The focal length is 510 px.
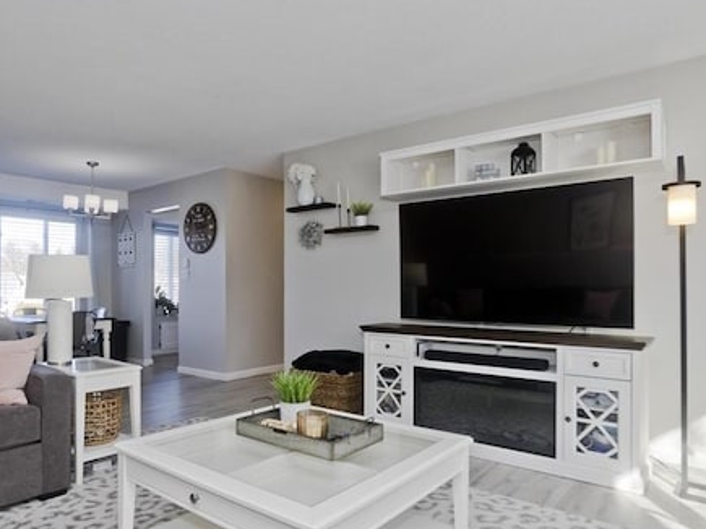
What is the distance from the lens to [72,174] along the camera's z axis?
19.2 ft

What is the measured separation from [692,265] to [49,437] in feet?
12.1

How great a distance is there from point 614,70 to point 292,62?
200cm

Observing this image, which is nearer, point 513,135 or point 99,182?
point 513,135

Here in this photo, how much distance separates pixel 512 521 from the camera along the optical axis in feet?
7.76

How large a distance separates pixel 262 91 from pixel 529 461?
293 cm

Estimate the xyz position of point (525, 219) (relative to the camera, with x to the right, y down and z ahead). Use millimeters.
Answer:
(1147, -296, 3613)

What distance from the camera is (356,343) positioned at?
14.8ft

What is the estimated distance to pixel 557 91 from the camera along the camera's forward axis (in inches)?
146

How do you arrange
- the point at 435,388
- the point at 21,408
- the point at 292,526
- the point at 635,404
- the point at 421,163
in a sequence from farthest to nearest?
the point at 421,163, the point at 435,388, the point at 635,404, the point at 21,408, the point at 292,526

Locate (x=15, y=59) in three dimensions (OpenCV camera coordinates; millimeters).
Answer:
(-1971, -1197, 2812)

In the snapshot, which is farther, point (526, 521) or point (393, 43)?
point (393, 43)

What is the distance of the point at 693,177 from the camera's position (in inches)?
128

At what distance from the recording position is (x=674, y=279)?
3.23 m

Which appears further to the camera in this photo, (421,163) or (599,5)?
(421,163)

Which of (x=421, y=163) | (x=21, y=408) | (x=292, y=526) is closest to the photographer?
(x=292, y=526)

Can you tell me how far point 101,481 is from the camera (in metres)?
2.60

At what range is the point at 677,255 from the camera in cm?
322

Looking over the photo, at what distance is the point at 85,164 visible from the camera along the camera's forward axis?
5.38m

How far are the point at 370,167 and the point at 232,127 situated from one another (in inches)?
48.7

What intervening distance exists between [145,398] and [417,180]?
3.20m

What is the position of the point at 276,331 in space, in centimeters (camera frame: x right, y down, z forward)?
(-98, 85, 629)

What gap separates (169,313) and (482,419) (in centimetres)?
583
